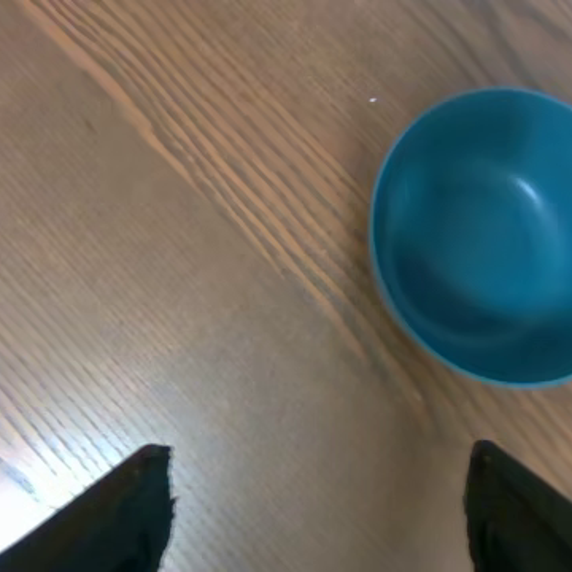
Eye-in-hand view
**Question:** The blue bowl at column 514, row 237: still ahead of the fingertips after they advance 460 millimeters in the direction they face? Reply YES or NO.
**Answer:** NO

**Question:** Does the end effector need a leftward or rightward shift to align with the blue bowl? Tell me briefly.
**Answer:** Right, no doubt.

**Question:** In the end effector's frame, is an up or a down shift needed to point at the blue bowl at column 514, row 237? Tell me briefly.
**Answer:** The gripper should go down.

